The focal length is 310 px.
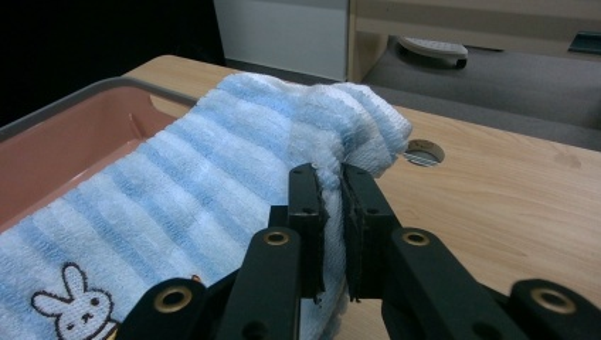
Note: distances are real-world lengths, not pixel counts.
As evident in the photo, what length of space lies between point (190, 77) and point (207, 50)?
1.023 m

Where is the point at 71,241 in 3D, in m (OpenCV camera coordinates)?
(-0.074, 0.023, 0.099)

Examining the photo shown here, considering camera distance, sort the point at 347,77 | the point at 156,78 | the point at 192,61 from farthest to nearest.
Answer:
the point at 347,77 → the point at 192,61 → the point at 156,78

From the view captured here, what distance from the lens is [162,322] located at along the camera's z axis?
4.8cm

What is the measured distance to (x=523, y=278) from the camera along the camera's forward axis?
25.1 cm

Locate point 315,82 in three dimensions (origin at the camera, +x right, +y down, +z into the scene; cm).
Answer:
(7.9, -44.4, 157.8)

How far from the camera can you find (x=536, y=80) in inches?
60.33

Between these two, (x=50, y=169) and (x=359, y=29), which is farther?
(x=359, y=29)

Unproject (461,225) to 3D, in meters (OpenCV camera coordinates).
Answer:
(0.153, 0.053, 0.291)

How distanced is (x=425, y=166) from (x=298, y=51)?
1.316 meters

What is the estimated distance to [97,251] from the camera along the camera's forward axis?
0.099 meters

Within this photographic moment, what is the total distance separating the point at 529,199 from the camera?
308 mm

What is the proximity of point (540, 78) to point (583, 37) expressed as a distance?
1.962 feet

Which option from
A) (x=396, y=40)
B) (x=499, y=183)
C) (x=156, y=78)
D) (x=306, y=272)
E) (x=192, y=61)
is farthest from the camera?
(x=396, y=40)

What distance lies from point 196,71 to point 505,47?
1.145 meters

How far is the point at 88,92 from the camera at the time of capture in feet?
1.170

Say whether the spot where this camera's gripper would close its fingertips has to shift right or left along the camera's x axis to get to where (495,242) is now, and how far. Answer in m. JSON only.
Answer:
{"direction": "right", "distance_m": 0.167}

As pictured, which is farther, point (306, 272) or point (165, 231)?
point (165, 231)

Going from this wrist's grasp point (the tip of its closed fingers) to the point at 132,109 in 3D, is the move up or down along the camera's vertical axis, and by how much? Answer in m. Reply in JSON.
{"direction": "up", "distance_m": 0.083}

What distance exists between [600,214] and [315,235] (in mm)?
351

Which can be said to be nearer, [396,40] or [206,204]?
[206,204]

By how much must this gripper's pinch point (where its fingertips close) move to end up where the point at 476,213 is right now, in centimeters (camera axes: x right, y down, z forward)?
(16.4, 3.6, 18.8)

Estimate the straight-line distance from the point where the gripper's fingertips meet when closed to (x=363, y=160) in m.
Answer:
0.021

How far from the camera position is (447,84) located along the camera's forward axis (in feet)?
5.110

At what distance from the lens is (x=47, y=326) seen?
88mm

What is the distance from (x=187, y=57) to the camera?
1.480 metres

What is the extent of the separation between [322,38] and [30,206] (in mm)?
1330
